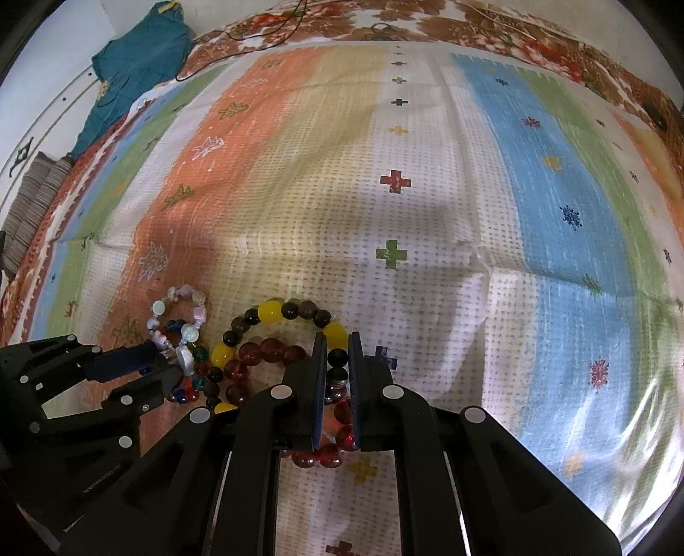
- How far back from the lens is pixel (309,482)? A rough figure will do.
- 10 centimetres
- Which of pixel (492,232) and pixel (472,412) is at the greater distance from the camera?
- pixel (492,232)
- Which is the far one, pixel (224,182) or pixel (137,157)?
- pixel (137,157)
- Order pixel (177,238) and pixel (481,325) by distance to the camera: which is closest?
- pixel (481,325)
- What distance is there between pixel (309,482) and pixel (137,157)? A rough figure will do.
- 41 centimetres
